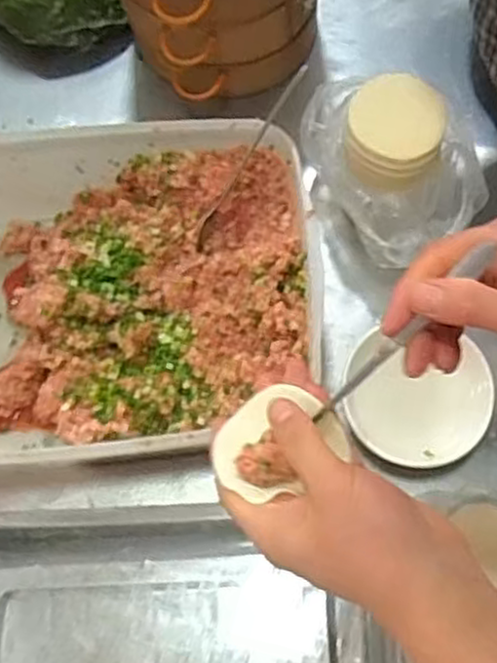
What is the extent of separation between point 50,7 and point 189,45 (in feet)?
0.48

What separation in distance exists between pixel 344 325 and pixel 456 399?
12.7cm

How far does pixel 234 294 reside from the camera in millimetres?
596

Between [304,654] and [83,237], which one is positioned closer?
[304,654]

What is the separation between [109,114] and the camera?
0.70 metres

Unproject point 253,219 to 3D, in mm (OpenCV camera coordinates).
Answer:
(6, -94, 610)

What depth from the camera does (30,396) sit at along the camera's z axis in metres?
0.60

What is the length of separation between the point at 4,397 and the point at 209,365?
15.9cm

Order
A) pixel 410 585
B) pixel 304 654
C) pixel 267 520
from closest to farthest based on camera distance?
pixel 410 585 → pixel 267 520 → pixel 304 654

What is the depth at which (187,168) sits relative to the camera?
1.914 ft

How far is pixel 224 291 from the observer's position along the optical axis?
0.61m

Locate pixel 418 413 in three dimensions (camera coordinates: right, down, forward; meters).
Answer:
(0.132, 0.063, 0.557)

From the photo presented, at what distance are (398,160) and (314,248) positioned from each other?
0.325 feet

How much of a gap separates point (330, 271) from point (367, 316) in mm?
51

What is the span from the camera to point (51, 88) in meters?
0.70

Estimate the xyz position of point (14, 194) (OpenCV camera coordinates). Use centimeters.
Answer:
(-19.7, -11.8, 63.9)

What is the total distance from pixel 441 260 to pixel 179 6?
338 mm

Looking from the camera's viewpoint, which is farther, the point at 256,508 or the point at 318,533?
the point at 256,508

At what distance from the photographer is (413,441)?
558mm

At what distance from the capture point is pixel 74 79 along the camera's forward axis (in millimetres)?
698

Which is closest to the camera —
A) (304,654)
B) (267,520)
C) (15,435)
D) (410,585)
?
(410,585)

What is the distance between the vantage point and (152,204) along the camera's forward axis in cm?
60.9

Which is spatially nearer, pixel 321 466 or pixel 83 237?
pixel 321 466
